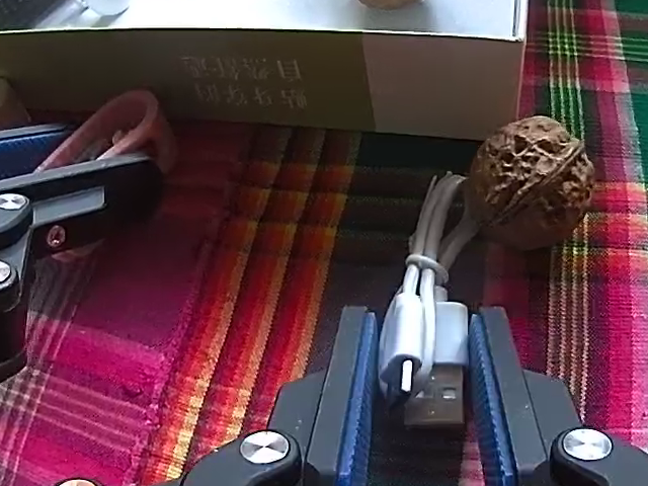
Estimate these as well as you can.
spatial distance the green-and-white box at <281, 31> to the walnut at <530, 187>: 0.068 metres
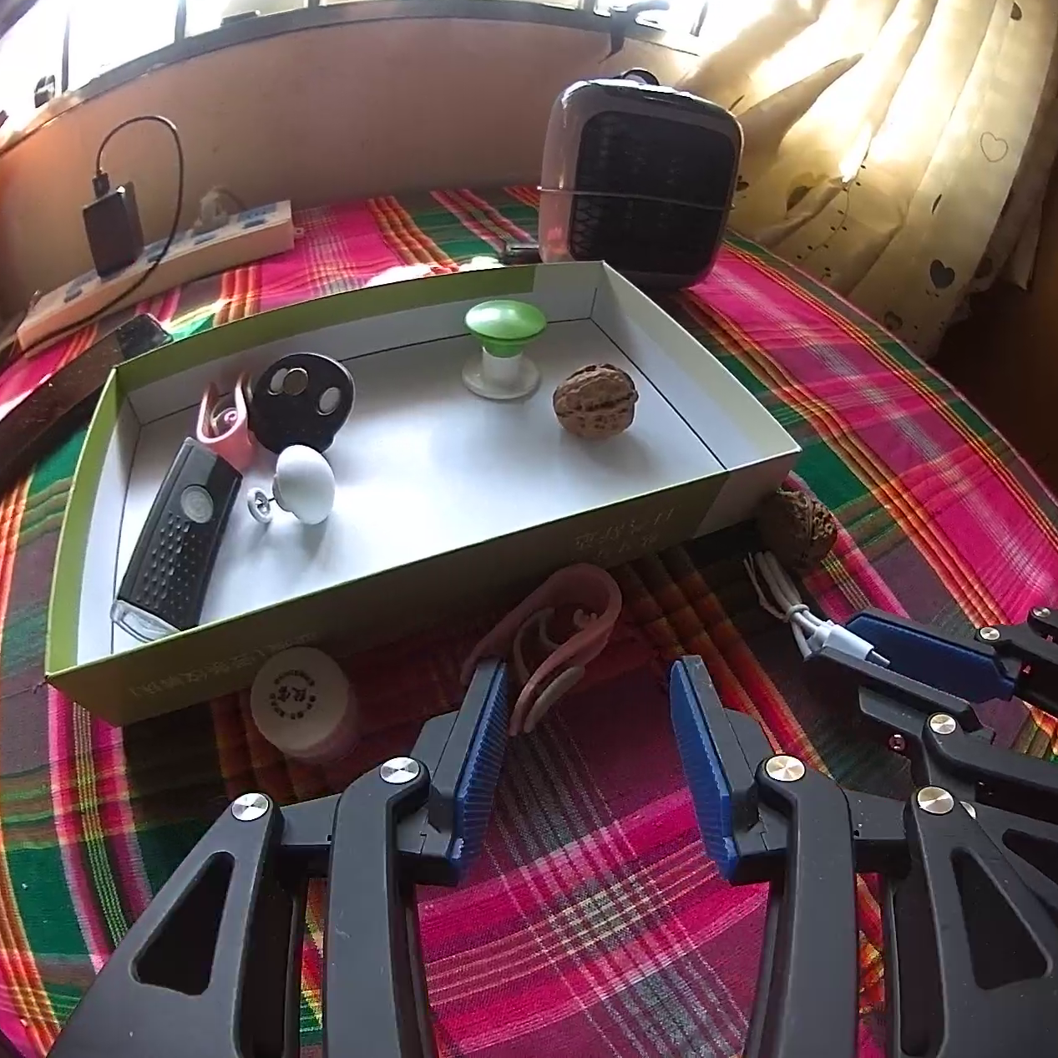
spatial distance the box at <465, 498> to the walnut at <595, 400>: 0.058 metres
